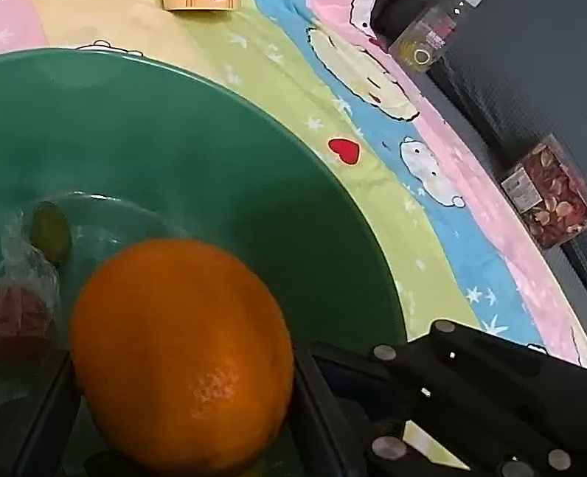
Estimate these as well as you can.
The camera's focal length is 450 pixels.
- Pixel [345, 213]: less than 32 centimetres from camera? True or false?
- true
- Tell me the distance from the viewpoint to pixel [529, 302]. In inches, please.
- ~16 inches
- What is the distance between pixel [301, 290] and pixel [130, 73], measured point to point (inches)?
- ~5 inches
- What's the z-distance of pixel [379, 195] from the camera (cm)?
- ~34 centimetres
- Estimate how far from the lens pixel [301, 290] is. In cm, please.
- ~20 centimetres
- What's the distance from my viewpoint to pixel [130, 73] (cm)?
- ~17 centimetres
